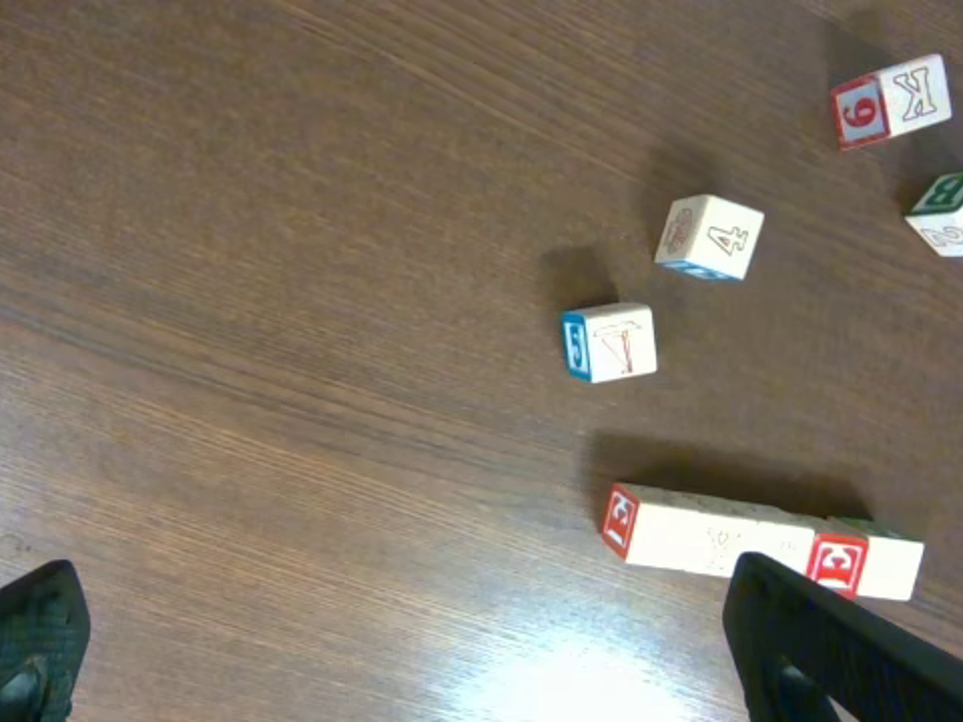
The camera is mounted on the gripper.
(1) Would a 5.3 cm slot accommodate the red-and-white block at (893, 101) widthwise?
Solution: yes
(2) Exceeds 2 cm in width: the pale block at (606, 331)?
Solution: yes
